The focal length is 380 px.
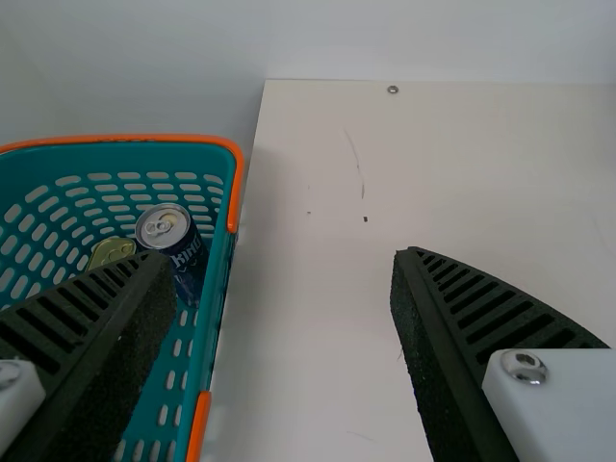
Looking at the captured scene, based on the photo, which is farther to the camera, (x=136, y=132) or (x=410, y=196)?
(x=136, y=132)

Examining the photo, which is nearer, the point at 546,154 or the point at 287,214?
the point at 287,214

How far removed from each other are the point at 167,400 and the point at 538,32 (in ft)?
1.991

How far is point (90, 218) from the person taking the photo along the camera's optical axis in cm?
47.8

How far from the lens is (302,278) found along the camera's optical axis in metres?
0.351

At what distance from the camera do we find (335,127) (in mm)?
455

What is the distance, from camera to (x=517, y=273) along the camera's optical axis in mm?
347

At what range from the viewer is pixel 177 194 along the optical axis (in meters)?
0.454

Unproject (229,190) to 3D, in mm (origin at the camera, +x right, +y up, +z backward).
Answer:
(-68, 31, -328)

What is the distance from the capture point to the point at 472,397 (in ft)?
0.225

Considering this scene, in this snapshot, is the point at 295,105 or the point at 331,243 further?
the point at 295,105

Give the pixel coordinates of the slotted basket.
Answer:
[216,294]

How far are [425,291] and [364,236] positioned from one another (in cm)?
27.7

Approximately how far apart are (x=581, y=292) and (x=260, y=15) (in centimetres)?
44.4

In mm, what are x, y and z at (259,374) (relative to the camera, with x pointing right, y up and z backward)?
(-40, -122, -306)

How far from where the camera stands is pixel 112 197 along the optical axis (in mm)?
461

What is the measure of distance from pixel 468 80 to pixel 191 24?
35.9cm

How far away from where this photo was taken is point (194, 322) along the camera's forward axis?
1.556 feet
